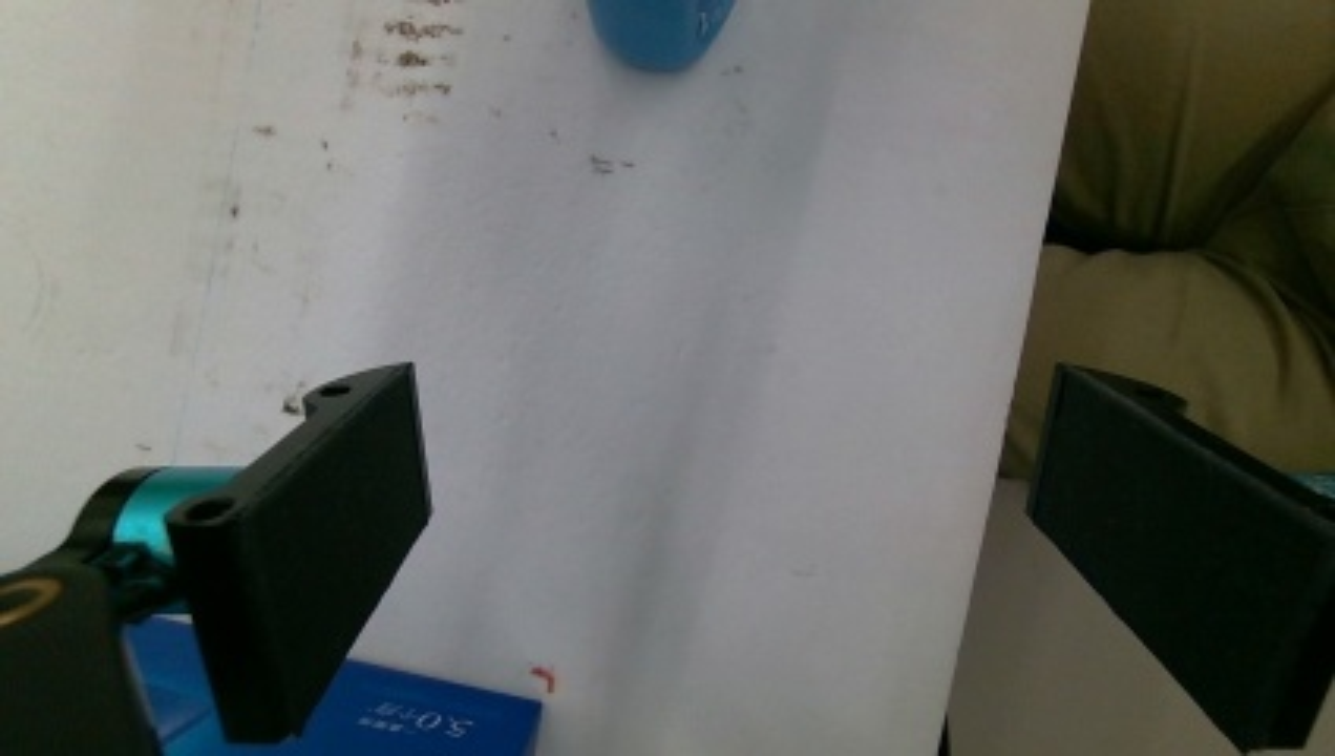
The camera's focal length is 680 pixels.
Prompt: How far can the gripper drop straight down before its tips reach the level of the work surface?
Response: 13.3 cm

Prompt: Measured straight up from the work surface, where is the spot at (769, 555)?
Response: 0.0 cm

